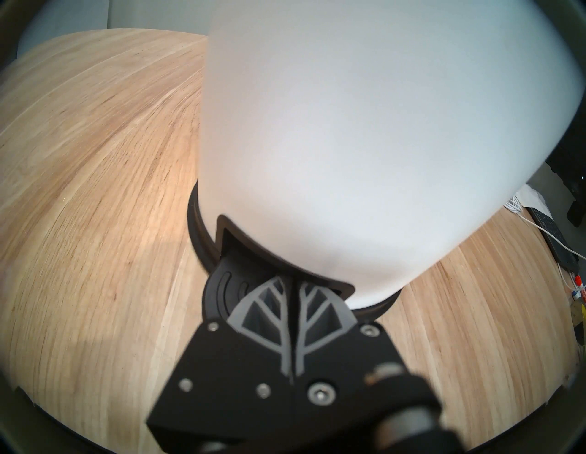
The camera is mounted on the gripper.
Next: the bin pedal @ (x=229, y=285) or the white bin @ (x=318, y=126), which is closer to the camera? white bin
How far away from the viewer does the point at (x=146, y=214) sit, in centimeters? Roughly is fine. 14
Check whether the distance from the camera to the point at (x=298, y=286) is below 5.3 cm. Nope.
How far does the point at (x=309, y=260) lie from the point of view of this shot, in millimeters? 89
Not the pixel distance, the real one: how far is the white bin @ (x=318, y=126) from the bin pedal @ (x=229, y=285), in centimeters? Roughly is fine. 8
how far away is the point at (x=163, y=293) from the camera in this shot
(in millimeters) 114
